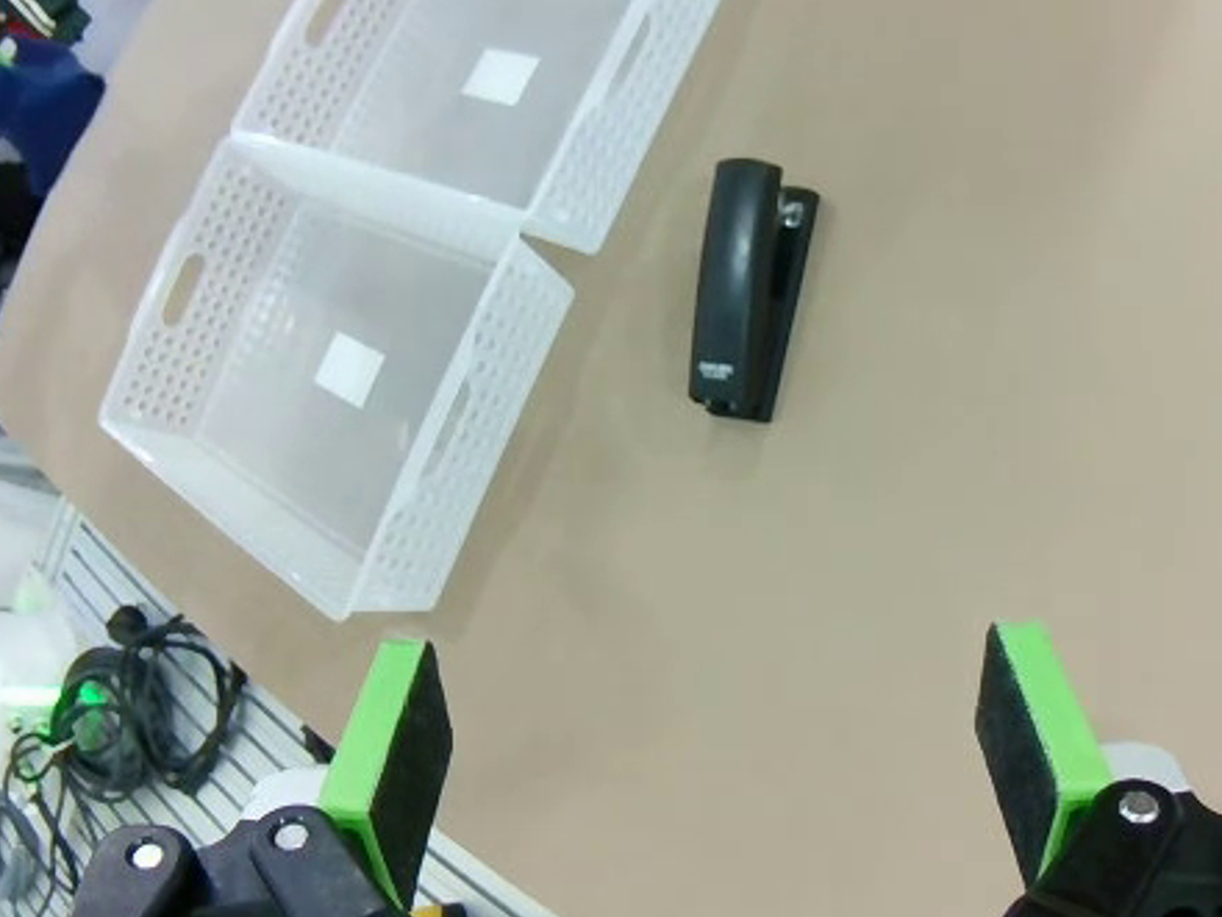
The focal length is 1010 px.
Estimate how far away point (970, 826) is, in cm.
38.1
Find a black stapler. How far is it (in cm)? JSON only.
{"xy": [762, 223], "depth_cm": 44.9}
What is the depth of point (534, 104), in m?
0.60
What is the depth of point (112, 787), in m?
0.76
